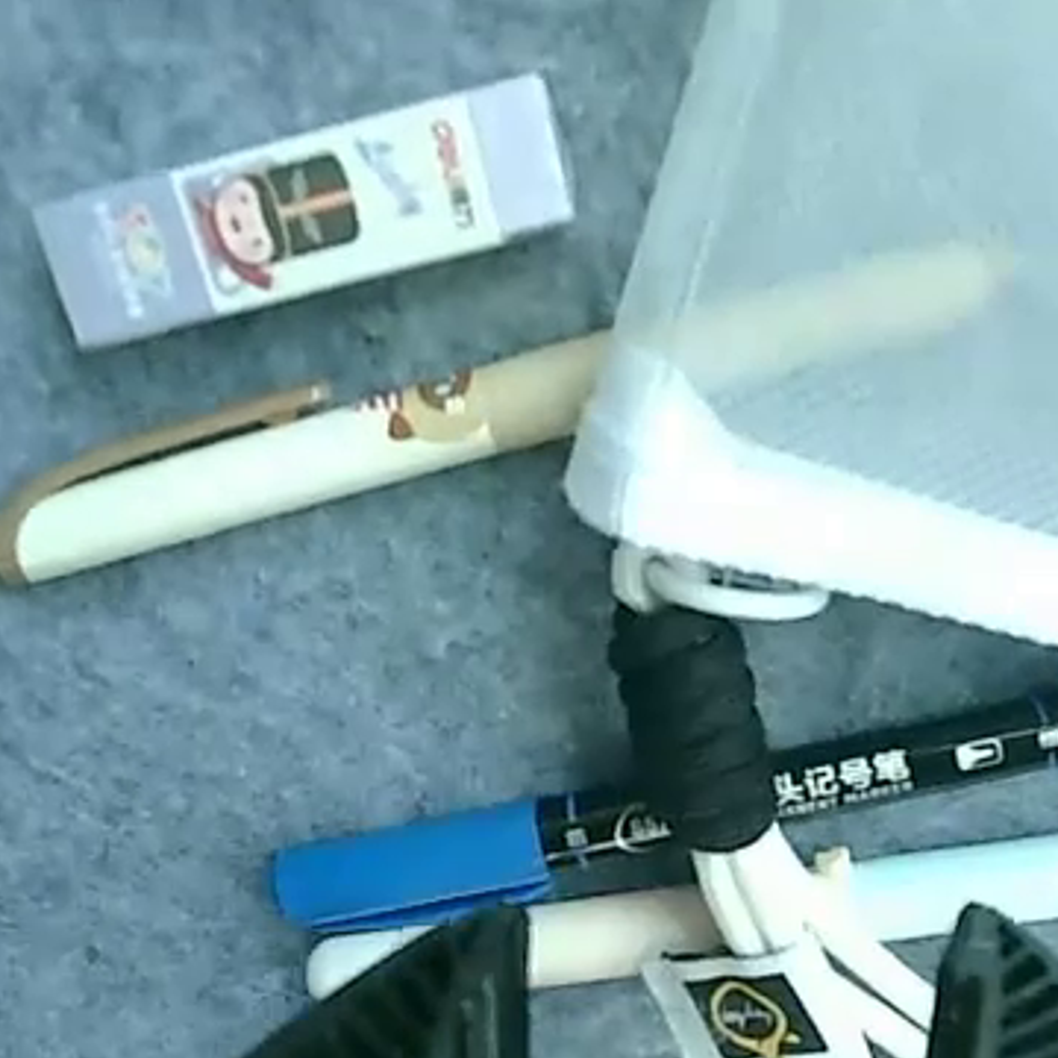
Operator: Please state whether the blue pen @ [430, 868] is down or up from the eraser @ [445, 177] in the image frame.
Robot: down
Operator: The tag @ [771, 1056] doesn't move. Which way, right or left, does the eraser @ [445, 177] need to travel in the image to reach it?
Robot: right
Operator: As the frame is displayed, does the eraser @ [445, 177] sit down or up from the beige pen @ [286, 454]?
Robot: up
